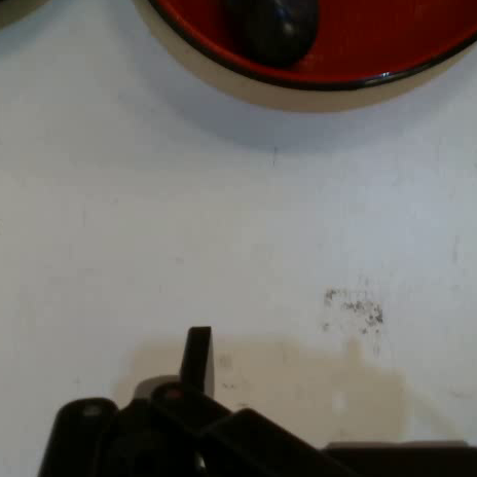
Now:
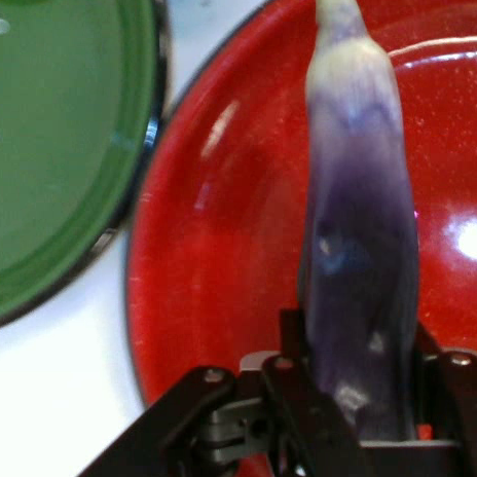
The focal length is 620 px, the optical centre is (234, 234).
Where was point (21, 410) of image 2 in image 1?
[59, 67]
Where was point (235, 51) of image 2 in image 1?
out of view
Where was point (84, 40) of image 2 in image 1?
out of view
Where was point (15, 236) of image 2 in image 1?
out of view
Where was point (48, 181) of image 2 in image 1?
out of view
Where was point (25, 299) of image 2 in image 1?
out of view
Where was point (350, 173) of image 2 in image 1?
out of view
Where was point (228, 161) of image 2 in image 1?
out of view
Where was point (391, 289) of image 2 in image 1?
out of view
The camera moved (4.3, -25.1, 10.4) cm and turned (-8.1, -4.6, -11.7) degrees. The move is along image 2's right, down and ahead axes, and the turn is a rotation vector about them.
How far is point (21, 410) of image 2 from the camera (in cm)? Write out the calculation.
In image 1: (59, 67)
Lens distortion: small
Corrected for the turn = (59, 67) rotated by (8.1, 4.6, 11.7) degrees = (151, -56)
Disparity in y = -56 − 410 = -466 px
Pixels from centre = -56 − 234 = -290 px
Depth = (focal length × move down − pixels from centre × move ahead) ÷ disparity = (620 × (-25.1) − (-290) × 10.4) ÷ (-466) = (-15562 − (-3016)) ÷ (-466) = -12546 ÷ (-466) = 26.9 cm
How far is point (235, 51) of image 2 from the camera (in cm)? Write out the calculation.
In image 1: out of view, so can't triangulate
Estimated depth ≈ 20.8 cm
